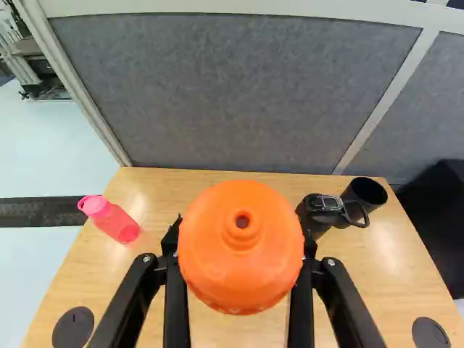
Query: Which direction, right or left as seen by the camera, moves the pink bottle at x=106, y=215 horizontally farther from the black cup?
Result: left
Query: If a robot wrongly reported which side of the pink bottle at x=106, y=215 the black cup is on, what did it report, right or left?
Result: left
